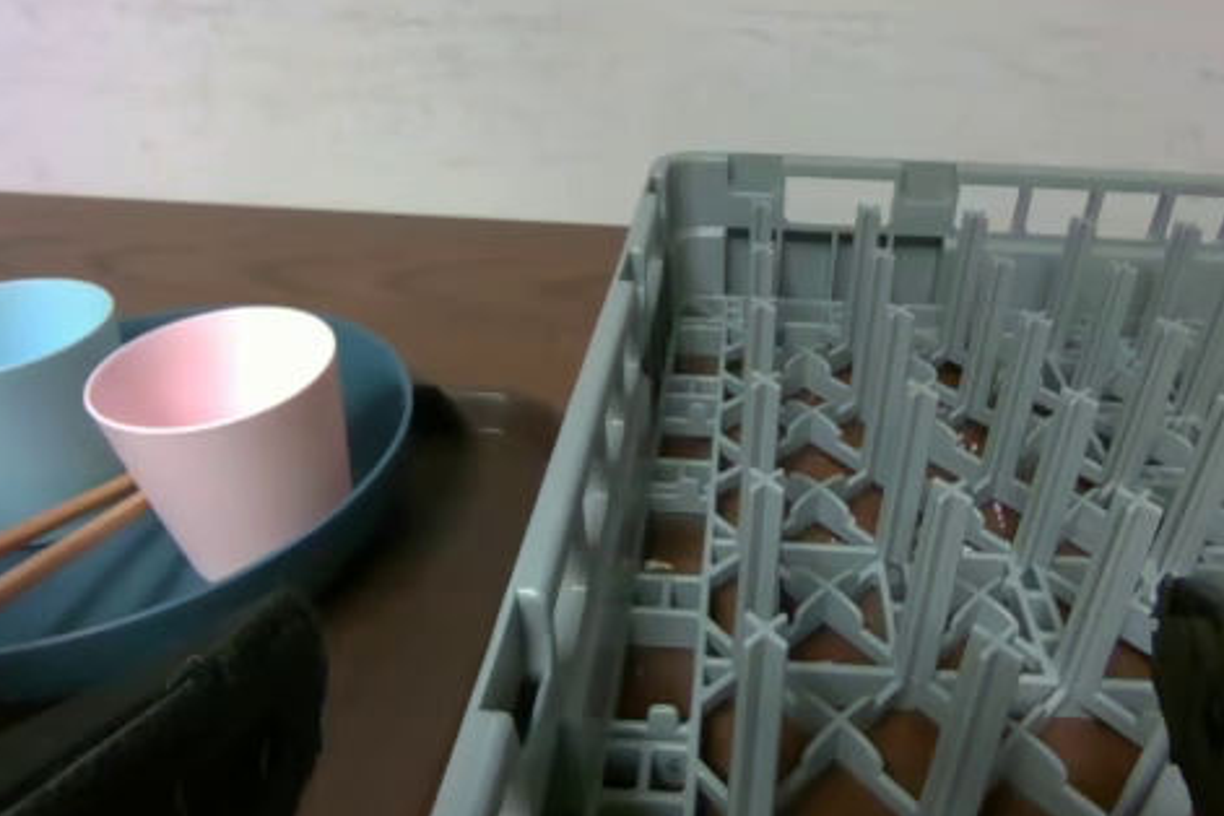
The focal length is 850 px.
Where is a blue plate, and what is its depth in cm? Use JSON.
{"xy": [94, 601], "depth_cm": 30.0}
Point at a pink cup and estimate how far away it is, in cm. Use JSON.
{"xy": [216, 393], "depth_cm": 31.0}
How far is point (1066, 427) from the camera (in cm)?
29.5
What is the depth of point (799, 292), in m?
0.46
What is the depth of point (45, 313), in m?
0.32
